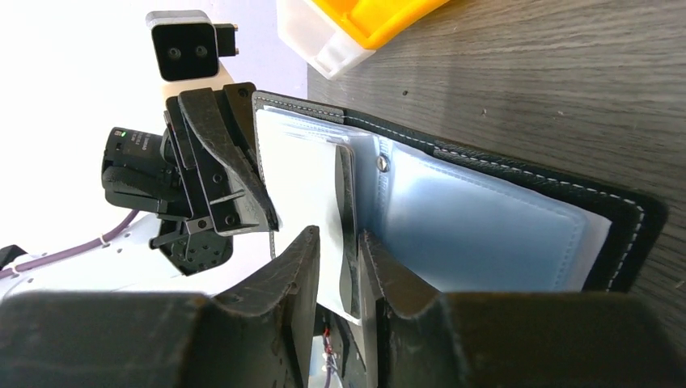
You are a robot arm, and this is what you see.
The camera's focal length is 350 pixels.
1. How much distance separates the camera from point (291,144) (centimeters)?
15.4 cm
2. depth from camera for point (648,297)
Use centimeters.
10.4 cm
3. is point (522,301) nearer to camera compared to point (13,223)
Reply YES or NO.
YES
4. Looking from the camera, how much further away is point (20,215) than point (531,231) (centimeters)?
54.9 cm
